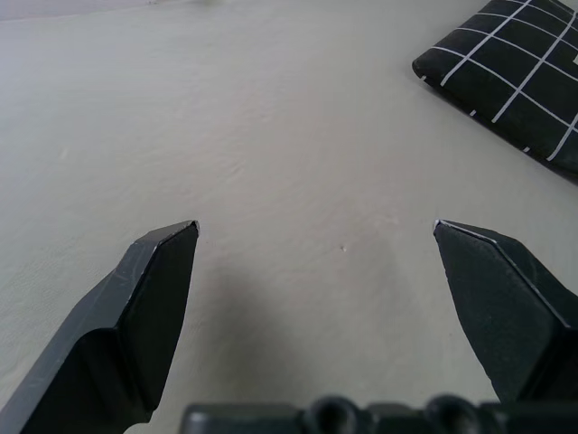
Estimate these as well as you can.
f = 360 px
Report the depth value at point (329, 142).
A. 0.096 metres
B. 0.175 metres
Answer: B.
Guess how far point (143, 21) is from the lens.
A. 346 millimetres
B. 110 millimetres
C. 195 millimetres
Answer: C.
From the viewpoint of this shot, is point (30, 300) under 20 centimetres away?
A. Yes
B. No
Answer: A.
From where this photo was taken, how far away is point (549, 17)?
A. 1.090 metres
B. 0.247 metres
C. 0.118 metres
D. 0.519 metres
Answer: B.
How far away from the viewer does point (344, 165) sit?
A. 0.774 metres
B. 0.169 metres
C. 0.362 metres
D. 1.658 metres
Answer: B.
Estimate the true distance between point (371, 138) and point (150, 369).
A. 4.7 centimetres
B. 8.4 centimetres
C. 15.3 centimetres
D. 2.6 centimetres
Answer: C.
